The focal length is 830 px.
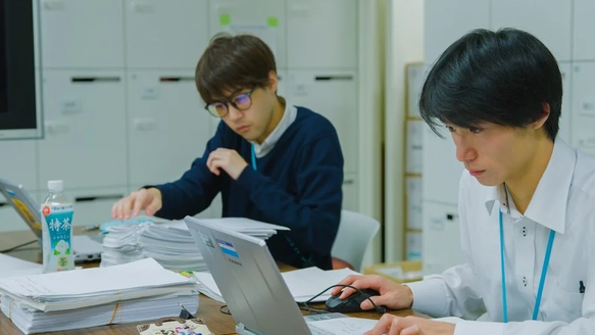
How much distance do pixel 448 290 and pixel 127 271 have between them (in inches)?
26.3

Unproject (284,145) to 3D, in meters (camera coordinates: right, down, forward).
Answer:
(-0.04, -0.06, 2.36)

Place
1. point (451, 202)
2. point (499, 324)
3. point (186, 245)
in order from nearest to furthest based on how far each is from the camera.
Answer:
point (499, 324), point (186, 245), point (451, 202)

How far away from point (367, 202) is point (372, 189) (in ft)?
0.27

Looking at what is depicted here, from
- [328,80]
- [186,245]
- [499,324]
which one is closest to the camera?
[499,324]

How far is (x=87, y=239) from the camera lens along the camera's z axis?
2404mm

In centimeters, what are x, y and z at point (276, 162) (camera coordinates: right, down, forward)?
(-6, -1, 238)

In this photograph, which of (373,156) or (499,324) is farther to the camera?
(373,156)

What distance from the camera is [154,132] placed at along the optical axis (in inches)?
165

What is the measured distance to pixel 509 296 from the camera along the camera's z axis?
5.03 feet

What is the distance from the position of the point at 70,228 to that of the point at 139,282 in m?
0.36

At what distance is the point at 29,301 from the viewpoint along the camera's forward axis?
1523 millimetres

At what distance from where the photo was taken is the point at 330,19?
181 inches

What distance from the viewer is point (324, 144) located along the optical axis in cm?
228

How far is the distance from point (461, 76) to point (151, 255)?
0.96m

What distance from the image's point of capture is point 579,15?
10.3 feet

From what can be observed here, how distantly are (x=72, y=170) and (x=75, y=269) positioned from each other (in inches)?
85.1

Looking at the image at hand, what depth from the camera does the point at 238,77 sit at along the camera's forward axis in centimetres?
222

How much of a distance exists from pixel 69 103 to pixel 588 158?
3.04 metres

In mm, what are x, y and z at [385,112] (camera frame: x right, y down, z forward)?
(498, -310, 4689)

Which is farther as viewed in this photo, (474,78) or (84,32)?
(84,32)

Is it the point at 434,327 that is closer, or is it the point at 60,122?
the point at 434,327

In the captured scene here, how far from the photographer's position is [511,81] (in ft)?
4.34
